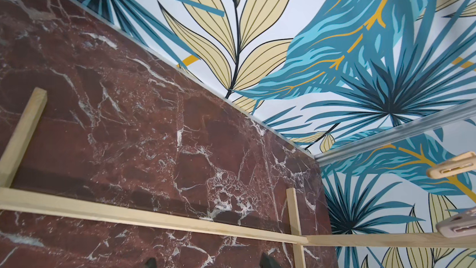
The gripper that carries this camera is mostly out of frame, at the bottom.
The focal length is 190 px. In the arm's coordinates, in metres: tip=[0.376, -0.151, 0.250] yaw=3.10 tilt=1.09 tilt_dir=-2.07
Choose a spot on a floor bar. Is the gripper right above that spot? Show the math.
Floor bar: pixel (144, 215)
Going straight down, the gripper lands at: (97, 258)
Gap right in the picture: about 0.036 m
Gap up in the picture: about 0.051 m
Picture right, in the arm's axes = (cos(yaw), sin(yaw)) = (cos(3.10), sin(3.10)) = (-0.999, 0.042)
Picture up, in the arm's axes = (-sin(yaw), cos(yaw)) = (-0.042, -0.999)
Move = gap right * picture right + gap up * picture up = 0.036 * (-0.999, 0.042) + 0.051 * (-0.042, -0.999) = (-0.038, -0.049) m
Target = tip + move = (0.376, -0.151) + (-0.038, -0.049) = (0.338, -0.200) m
Length of the move = sqrt((-0.038)^2 + (-0.049)^2) = 0.062 m
Lined up (within 0.02 m)? 0.062 >= 0.02, so no
